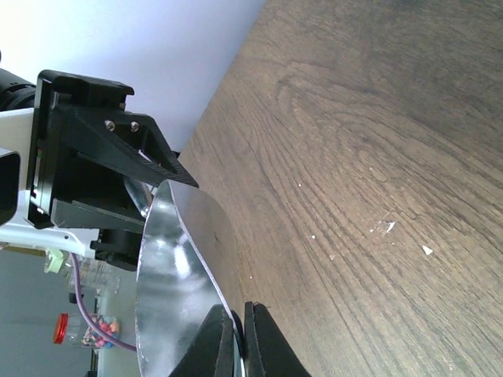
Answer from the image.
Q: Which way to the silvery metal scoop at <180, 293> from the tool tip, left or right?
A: Left.
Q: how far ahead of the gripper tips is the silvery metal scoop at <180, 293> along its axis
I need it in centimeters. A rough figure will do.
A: 4 cm.
